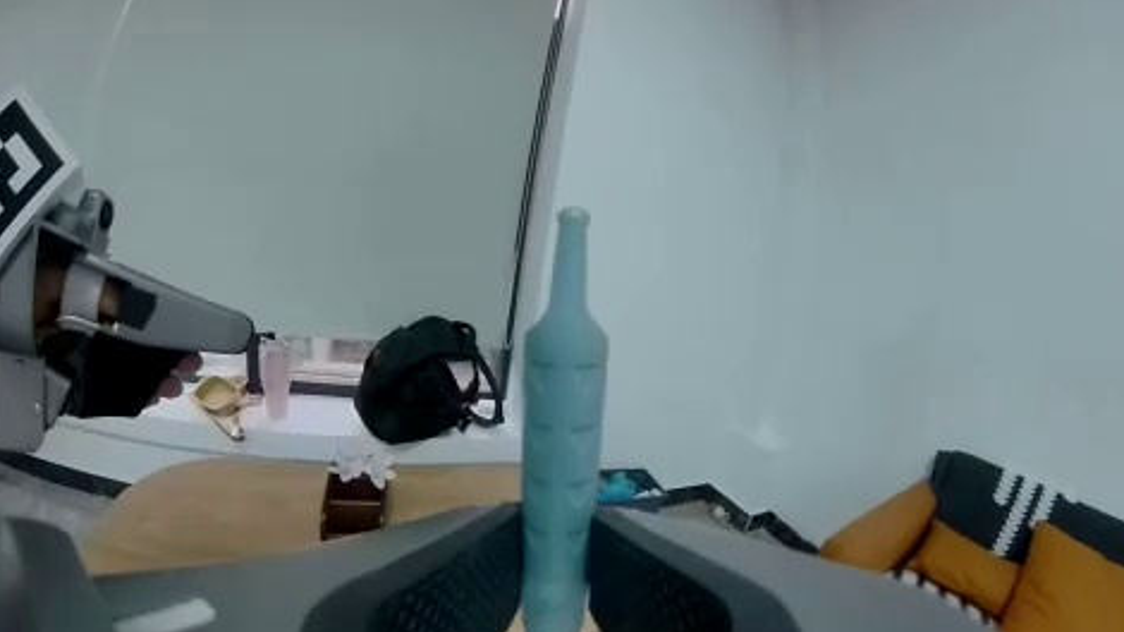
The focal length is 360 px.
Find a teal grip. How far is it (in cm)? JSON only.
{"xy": [565, 345], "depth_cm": 9.8}
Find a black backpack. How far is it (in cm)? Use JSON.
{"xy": [412, 398], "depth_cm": 98.1}
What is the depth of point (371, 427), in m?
0.964
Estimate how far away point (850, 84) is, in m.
1.023
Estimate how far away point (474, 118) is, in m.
1.113
